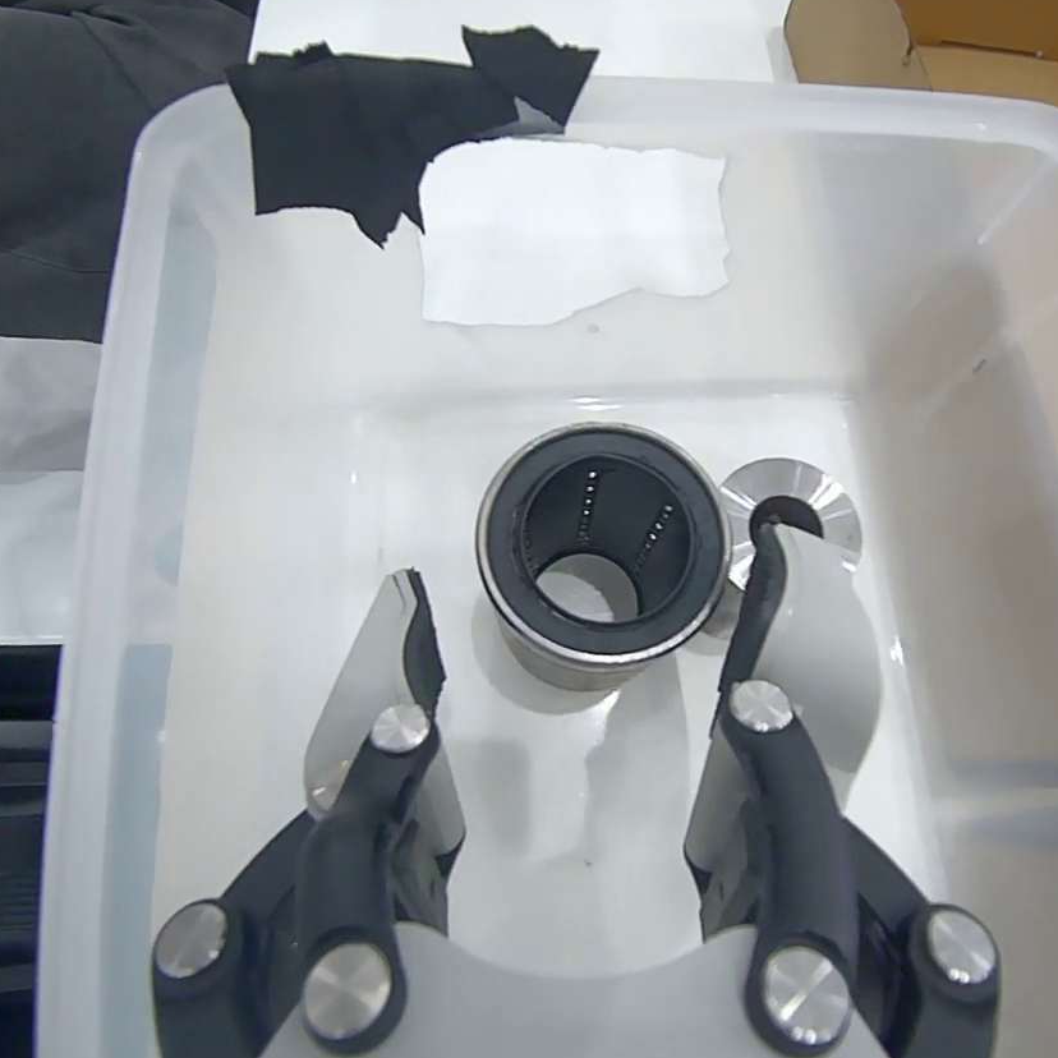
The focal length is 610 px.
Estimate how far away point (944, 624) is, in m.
0.17
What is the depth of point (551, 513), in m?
0.14
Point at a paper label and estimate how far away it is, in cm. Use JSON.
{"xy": [575, 237], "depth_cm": 14.3}
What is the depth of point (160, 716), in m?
0.09
